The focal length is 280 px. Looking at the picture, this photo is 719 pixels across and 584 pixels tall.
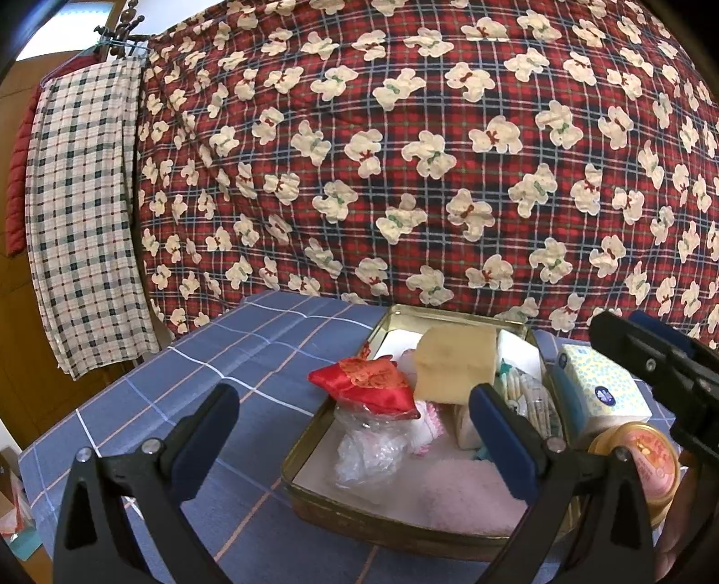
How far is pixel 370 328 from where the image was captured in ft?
1.34

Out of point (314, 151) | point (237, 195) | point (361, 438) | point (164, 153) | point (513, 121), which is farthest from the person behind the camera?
point (164, 153)

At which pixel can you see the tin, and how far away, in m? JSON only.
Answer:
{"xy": [298, 490], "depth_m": 0.130}

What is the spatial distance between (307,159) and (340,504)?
0.46 m

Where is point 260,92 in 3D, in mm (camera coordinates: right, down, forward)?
(-178, -373, 395)

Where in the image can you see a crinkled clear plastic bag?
(367, 451)

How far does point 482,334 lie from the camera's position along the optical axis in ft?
0.72

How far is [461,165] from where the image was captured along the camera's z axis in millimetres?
342

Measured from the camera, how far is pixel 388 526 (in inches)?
4.45

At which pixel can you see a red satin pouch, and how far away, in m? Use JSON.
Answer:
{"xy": [366, 387], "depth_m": 0.193}

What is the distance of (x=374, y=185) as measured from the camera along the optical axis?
1.307 feet

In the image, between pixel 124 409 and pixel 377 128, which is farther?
pixel 377 128

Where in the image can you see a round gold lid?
[656,464]

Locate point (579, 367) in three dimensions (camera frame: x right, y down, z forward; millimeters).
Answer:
(239, 77, 224)

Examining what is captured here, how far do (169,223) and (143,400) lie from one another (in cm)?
55.4

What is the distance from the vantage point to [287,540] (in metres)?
0.13

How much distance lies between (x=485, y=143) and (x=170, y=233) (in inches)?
29.47

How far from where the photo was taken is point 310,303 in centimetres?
50.3

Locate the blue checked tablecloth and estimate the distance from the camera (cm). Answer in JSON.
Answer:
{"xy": [214, 358], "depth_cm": 32.7}

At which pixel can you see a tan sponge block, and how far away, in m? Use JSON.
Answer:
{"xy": [455, 361], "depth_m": 0.200}

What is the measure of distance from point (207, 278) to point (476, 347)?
25.37 inches

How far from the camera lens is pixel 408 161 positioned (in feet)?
1.20

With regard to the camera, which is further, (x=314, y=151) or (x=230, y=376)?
(x=314, y=151)
